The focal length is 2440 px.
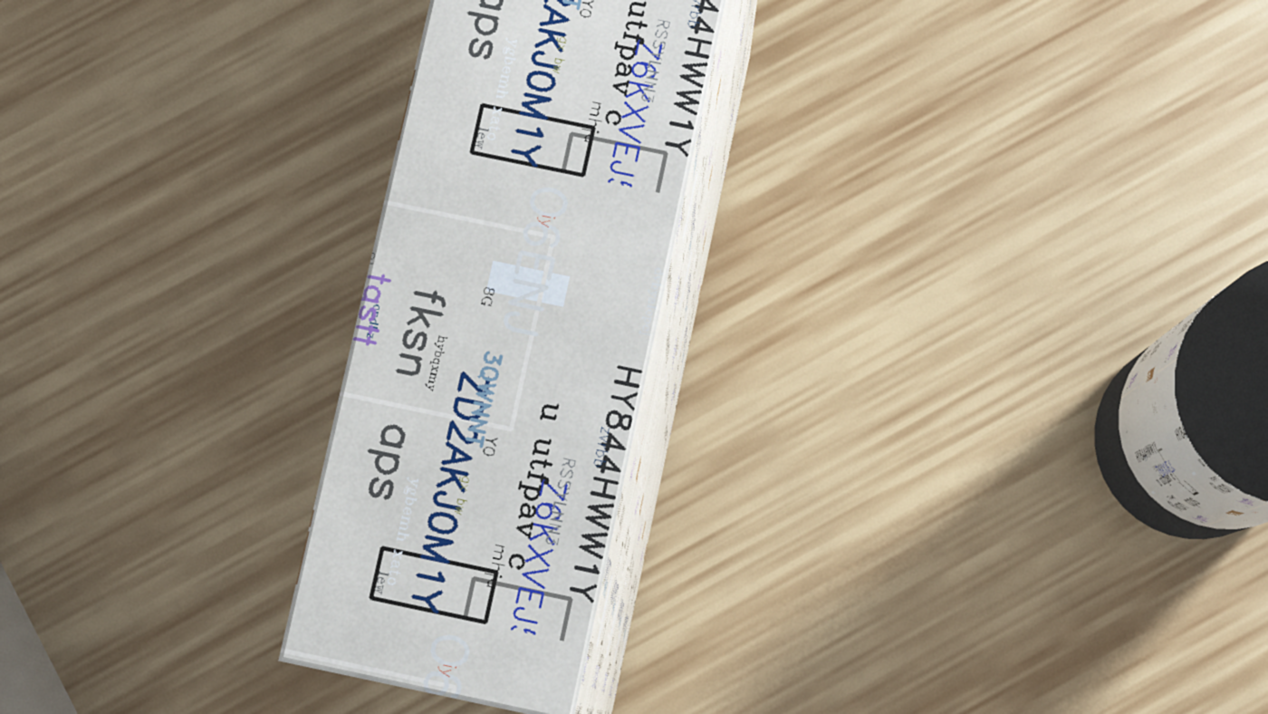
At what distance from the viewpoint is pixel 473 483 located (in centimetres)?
41.6

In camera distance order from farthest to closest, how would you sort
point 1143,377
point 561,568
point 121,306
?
1. point 121,306
2. point 1143,377
3. point 561,568

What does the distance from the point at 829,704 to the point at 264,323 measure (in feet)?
0.668

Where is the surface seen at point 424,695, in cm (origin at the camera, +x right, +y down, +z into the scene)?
(-6.2, 10.0, 71.9)

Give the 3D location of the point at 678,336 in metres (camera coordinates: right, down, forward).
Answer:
(0.011, -0.005, 0.587)

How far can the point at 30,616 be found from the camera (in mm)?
723

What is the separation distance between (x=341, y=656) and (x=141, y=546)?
1.077 feet

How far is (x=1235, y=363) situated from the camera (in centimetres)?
57.4

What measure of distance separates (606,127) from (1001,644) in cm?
33.8

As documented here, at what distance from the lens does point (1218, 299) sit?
0.593 metres

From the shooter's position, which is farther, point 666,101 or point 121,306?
point 121,306

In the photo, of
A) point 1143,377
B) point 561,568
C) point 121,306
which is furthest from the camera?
point 121,306

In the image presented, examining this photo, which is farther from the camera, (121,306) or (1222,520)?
(121,306)

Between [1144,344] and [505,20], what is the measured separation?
35.5cm

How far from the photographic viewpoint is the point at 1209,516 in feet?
2.172

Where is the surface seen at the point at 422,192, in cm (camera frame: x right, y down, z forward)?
(-3.7, -2.9, 42.4)

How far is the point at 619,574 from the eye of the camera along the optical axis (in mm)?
508

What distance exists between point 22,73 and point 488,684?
400mm

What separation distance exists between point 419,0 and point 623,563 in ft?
0.939

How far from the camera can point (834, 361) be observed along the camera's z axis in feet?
2.401

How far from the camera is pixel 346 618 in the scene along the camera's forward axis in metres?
0.413

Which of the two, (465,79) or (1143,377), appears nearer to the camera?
(465,79)

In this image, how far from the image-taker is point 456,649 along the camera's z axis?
0.412 meters
